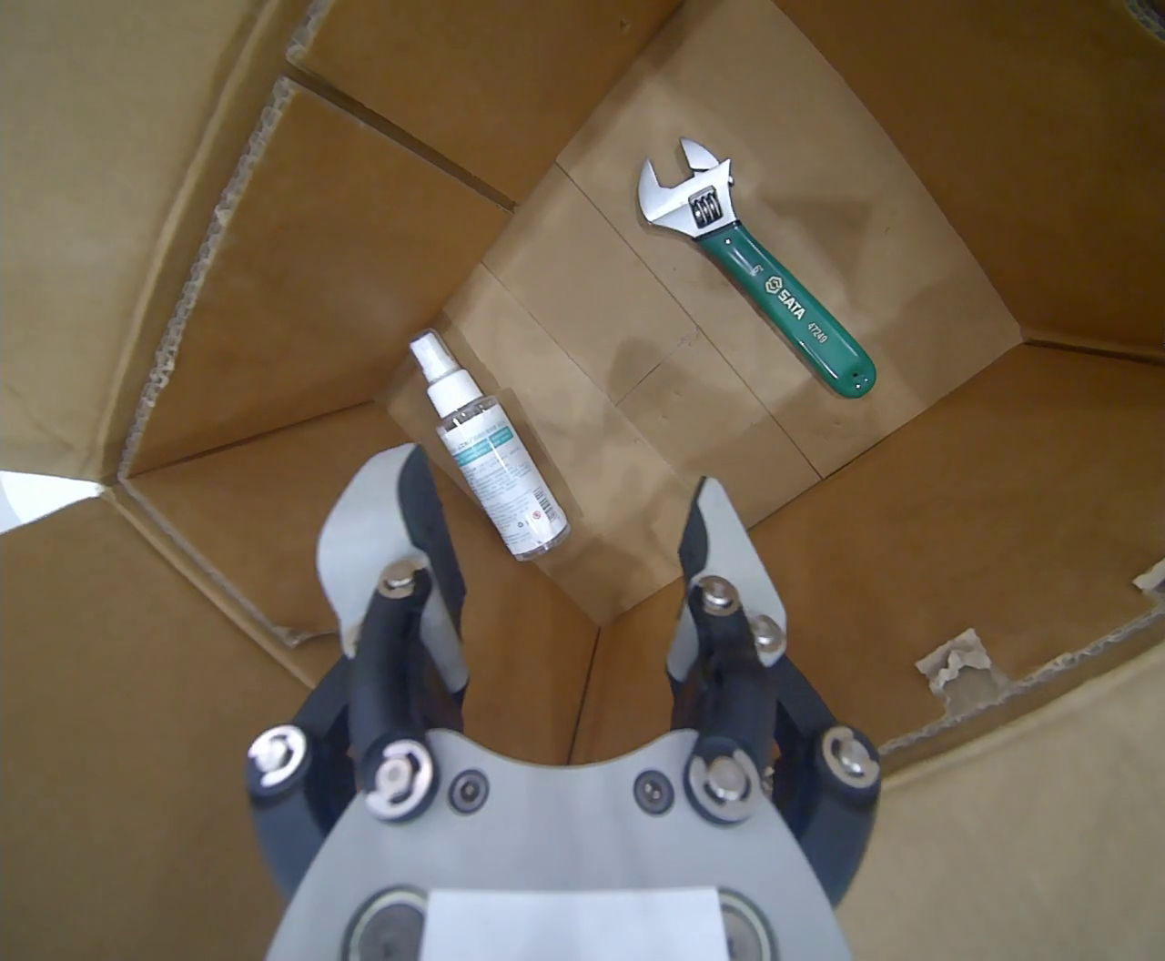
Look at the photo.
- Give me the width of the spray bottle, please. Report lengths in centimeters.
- 3.7 cm
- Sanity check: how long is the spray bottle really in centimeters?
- 14.0 cm
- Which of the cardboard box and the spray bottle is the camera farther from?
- the spray bottle
